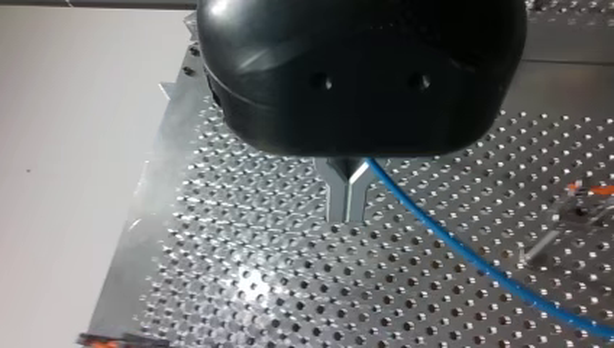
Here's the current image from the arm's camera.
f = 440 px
The range from the camera to the spot at pixel (383, 316) is 16 inches.
The range from the camera to the spot at pixel (535, 25) is 20 inches.
The range from the camera to the spot at pixel (413, 309) is 16 inches.
The range from the camera to the spot at pixel (99, 113) is 23 inches.
